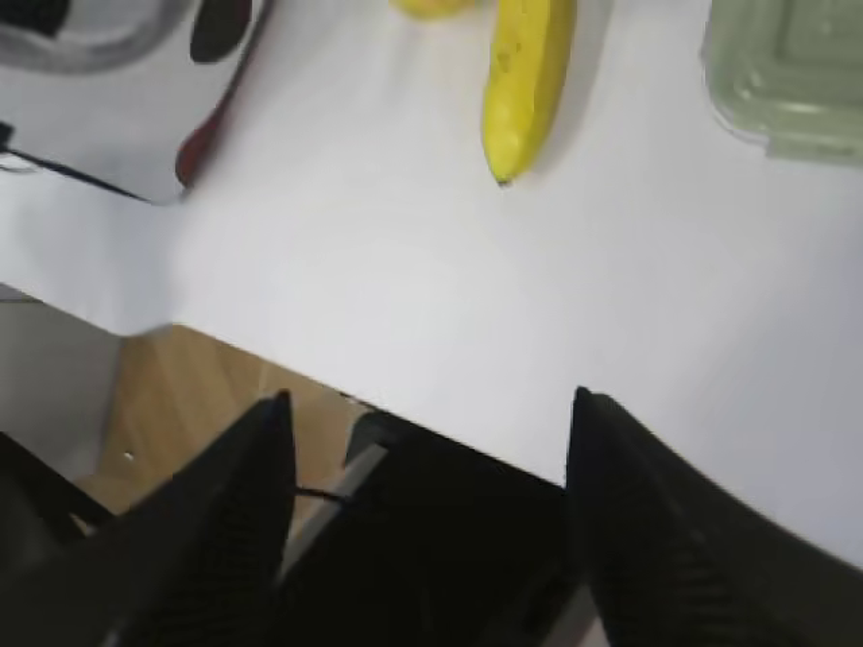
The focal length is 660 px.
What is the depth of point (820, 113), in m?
0.234
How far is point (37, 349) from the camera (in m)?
1.395
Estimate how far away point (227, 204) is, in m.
0.419
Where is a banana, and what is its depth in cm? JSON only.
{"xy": [525, 76], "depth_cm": 30.1}
